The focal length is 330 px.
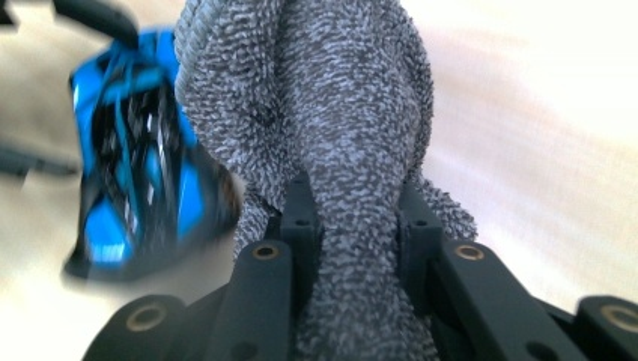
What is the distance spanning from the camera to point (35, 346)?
156mm

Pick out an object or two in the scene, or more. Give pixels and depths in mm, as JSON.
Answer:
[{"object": "car", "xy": [142, 172], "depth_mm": 142}, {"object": "cloth", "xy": [339, 113], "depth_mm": 75}]

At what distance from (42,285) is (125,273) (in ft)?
0.26

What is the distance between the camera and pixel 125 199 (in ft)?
0.46

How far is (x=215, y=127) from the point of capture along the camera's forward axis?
3.41 inches

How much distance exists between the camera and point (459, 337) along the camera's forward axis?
2.37 inches

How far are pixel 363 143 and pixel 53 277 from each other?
184 millimetres

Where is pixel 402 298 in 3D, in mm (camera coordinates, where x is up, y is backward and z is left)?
(-24, -67, -17)

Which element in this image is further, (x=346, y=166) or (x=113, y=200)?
(x=113, y=200)

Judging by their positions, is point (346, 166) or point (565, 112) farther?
point (565, 112)

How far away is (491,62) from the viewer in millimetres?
171

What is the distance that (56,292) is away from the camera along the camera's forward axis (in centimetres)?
16.4

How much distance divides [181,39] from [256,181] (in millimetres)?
42

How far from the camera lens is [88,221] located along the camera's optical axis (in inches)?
5.51

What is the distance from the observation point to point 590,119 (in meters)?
0.15

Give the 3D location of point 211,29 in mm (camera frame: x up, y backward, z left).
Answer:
(37, -81, 27)

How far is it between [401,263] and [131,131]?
0.13 metres

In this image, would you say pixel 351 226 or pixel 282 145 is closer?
pixel 351 226
